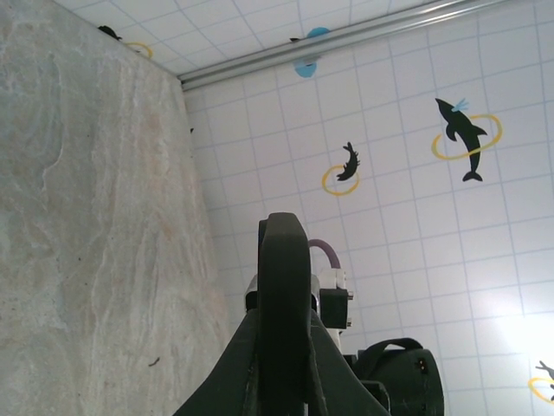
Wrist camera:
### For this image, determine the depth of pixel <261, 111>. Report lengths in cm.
The camera is 76.5 cm from pixel <261, 111>.

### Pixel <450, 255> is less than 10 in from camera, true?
no

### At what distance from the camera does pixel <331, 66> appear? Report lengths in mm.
The depth is 725 mm.

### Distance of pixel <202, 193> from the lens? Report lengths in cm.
I'd say 81.0 cm.

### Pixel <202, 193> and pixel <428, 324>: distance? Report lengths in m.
approx 0.591 m

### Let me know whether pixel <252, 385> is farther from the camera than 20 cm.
no

